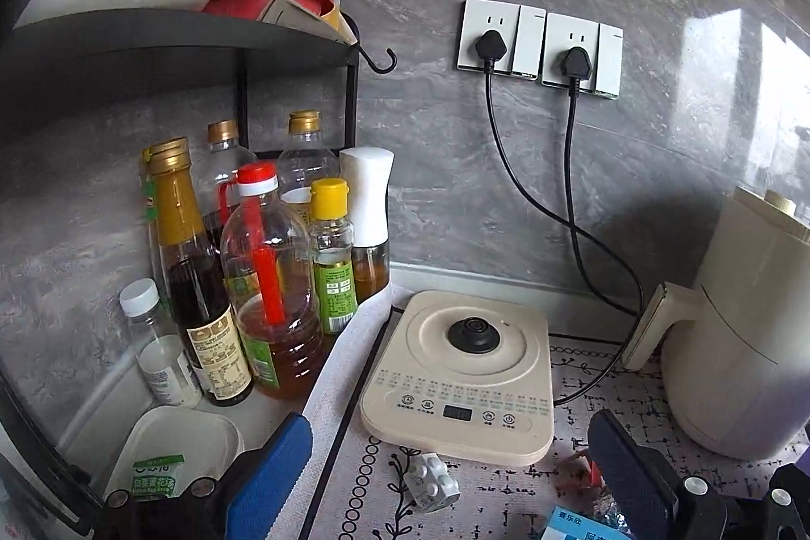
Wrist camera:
The scene depth at the cream appliance near (459,382) is 32.4 cm.
Side to side, the width of the cream appliance near (459,382) is about 17.1 cm.
